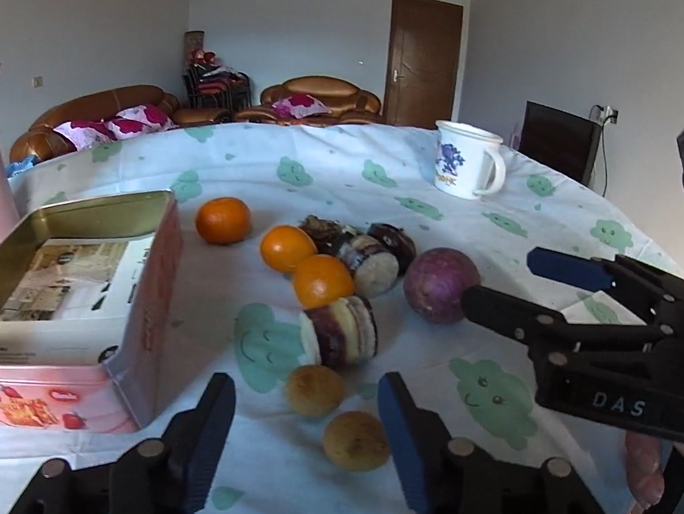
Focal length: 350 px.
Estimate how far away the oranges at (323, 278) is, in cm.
21.4
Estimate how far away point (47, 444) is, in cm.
12.7
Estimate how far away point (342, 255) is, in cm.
23.1
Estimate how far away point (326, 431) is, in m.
0.137
